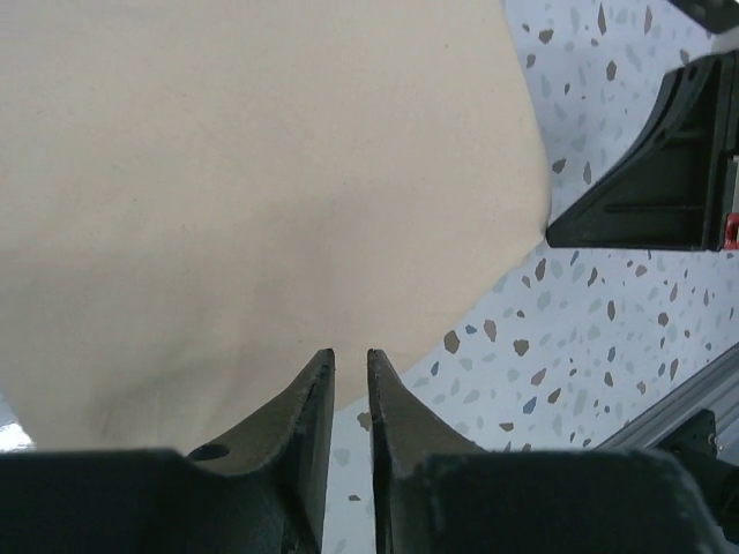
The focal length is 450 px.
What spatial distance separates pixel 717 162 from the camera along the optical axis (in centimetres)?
23.1

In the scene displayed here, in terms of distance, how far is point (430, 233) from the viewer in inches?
9.36

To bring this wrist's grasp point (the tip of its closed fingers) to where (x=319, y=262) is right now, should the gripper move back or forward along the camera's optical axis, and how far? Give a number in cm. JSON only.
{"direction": "forward", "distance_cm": 6.6}

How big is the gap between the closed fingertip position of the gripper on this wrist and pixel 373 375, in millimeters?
32

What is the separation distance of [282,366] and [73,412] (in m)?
0.082

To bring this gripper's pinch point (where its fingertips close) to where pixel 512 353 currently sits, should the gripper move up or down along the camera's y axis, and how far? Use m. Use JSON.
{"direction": "down", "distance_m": 0.038}

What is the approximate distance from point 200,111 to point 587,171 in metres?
0.353

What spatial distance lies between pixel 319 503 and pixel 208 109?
0.524 feet

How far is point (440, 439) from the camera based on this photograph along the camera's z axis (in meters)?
0.078

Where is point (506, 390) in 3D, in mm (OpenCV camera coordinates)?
(110, 94, 383)

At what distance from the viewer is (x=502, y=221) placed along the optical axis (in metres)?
0.258

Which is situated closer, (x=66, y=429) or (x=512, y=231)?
(x=66, y=429)

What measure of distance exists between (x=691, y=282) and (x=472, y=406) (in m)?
0.347

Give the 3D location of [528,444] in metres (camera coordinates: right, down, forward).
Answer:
(0.136, 0.147, 0.402)

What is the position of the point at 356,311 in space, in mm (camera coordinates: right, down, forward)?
(-10, 15, 224)

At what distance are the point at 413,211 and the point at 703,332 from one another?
19.86 inches

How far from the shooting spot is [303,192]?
208 millimetres

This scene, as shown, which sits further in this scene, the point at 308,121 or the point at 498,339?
the point at 498,339

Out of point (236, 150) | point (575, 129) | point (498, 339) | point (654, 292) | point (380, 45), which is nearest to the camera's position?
point (236, 150)

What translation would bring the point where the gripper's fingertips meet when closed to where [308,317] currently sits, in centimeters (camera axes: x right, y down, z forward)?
(-2.4, -0.7, 6.6)

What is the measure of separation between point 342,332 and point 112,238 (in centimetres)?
10.7

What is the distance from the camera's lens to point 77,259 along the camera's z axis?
0.538ft

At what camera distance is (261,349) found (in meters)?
0.205

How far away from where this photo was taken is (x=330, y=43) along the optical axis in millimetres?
211

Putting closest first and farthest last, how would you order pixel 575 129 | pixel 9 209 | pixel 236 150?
1. pixel 9 209
2. pixel 236 150
3. pixel 575 129

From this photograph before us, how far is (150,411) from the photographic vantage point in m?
0.181

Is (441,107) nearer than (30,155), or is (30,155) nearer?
(30,155)
